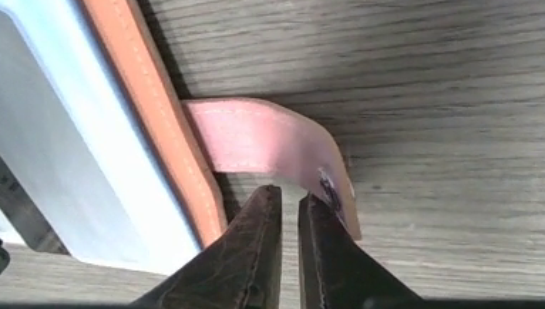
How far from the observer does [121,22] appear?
0.431ft

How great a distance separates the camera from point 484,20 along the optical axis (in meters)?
0.106

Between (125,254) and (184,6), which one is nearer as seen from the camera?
(184,6)

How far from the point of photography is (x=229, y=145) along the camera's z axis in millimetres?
150

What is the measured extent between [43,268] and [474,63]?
196 mm

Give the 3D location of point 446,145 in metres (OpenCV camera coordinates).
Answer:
(0.037, -0.002, 0.128)

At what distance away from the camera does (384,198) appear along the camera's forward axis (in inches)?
5.76

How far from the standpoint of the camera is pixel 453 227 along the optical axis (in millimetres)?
144

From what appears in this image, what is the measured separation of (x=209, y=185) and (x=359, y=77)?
5.1cm

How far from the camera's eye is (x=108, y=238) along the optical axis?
0.618 ft

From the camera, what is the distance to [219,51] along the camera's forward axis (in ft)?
0.444

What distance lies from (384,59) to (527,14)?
0.028 meters

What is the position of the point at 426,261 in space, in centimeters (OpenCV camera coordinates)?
(3.9, 2.7, 15.5)

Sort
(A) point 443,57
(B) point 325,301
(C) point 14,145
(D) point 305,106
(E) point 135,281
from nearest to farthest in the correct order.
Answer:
(B) point 325,301
(A) point 443,57
(D) point 305,106
(C) point 14,145
(E) point 135,281

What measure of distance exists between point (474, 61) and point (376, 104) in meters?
0.023

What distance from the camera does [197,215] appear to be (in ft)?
0.539

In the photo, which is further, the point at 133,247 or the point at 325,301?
the point at 133,247

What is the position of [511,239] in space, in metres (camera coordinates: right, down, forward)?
(0.055, 0.020, 0.139)

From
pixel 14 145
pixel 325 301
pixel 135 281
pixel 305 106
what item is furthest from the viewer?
pixel 135 281

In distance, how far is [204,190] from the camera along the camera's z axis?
0.514 ft

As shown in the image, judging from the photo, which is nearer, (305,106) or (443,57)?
(443,57)

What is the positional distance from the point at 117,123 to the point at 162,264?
0.180 feet
